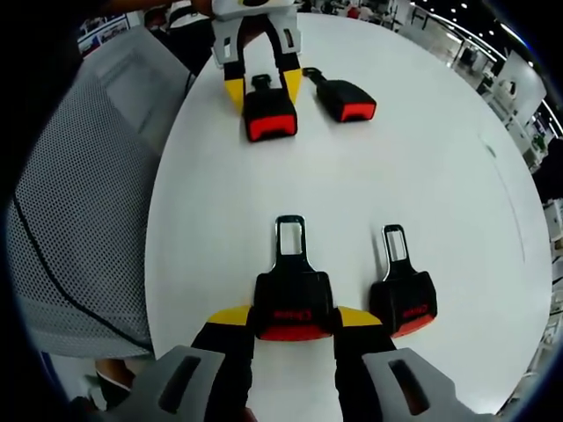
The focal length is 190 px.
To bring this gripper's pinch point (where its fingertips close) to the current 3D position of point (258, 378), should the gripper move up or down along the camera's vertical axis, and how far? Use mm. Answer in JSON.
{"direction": "down", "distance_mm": 69}

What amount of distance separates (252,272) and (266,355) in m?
0.070

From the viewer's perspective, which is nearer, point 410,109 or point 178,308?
point 178,308

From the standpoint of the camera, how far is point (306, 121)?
19.7 centimetres

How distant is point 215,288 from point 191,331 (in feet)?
0.154

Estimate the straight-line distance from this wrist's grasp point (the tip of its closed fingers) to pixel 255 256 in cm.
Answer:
4.8

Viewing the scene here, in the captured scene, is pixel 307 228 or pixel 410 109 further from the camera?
pixel 410 109

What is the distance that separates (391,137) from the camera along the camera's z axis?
19.3 cm

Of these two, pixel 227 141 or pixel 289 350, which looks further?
pixel 227 141

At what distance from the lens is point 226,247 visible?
14.9 centimetres

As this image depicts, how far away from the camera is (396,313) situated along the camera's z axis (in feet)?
0.337

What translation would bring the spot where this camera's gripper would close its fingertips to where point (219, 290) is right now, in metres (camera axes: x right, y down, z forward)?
(-0.059, -0.004, 0.011)

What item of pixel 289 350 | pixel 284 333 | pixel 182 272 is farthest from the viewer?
pixel 182 272

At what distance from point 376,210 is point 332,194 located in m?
0.044

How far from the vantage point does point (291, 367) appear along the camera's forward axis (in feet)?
0.377

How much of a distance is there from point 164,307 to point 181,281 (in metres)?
0.033

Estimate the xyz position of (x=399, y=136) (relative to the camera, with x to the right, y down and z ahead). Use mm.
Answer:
(146, -107, 195)

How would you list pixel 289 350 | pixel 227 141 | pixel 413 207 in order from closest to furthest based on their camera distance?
pixel 289 350
pixel 413 207
pixel 227 141

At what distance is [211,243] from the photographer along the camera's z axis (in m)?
0.149

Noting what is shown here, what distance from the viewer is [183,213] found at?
0.159m

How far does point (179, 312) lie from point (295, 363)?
10.6cm

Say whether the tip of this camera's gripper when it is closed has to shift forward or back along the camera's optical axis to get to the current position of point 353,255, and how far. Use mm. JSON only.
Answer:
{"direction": "forward", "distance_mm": 21}

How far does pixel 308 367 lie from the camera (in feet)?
0.376

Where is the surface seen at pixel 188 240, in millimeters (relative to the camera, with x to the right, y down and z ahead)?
(-89, 20, 150)

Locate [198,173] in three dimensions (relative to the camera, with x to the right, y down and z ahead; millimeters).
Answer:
(-92, -47, 174)

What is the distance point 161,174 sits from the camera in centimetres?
17.6

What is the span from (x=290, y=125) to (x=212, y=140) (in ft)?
0.302
